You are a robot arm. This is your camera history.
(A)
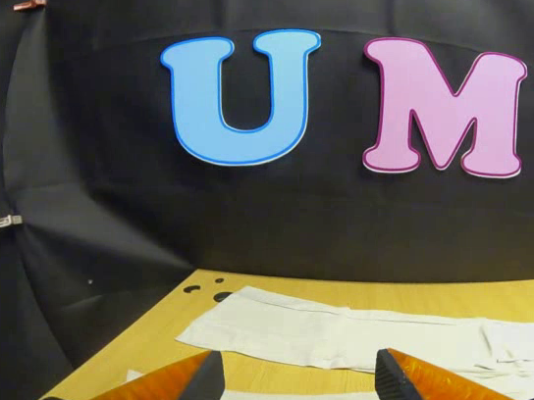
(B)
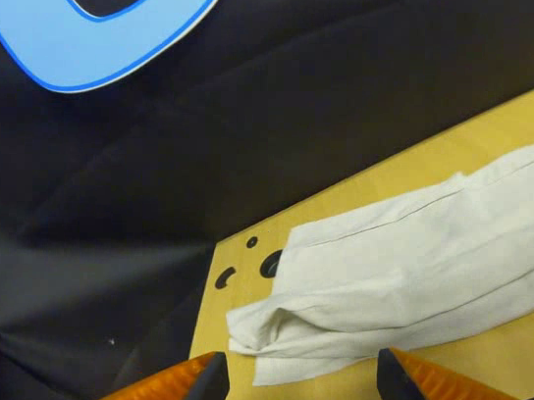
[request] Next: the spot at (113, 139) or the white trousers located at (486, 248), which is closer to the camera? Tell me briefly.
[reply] Closer: the white trousers located at (486, 248)
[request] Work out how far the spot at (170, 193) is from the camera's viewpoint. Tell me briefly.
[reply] Roughly 454 millimeters from the viewpoint.
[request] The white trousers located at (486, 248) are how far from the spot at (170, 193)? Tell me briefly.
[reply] ~415 millimeters
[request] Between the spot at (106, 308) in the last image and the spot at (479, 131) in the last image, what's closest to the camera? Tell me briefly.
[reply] The spot at (479, 131) in the last image.
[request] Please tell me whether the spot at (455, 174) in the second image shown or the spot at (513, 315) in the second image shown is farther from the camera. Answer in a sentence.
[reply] The spot at (455, 174) in the second image shown is more distant.
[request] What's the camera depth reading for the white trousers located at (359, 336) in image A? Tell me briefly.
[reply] Roughly 504 millimeters.
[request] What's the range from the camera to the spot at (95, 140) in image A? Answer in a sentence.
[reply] I'd say 716 millimeters.
